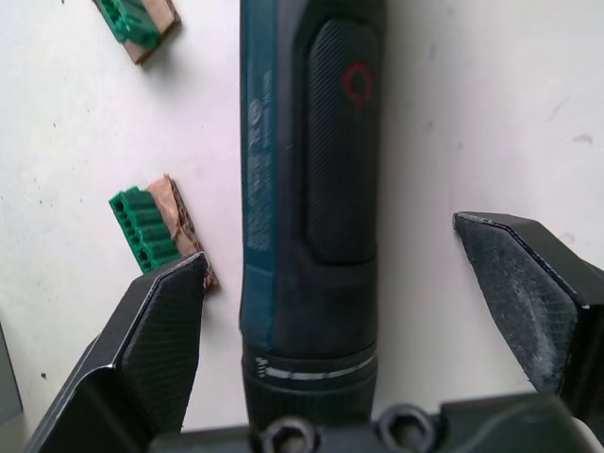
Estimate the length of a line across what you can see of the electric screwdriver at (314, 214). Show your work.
True size ≈ 2.9 cm
Opposite edges: (244, 214), (375, 214)
Apparent size = 375 - 244 = 131 px
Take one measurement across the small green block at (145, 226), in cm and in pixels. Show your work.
True size ≈ 1.3 cm
Opposite edges: (125, 236), (162, 219)
Apparent size = √((162 - 125)² + (236 - 219)²) = 41 px
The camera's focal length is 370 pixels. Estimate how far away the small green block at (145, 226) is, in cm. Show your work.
Distance = focal length · true size / apparent size = 370 · 1.3 / 41 = 11.7 cm
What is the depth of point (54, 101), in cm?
14.7
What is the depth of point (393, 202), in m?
0.103
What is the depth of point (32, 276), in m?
0.166
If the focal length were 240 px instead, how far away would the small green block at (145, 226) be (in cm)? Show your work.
Distance = focal length · true size / apparent size = 240 · 1.3 / 41 = 7.6 cm
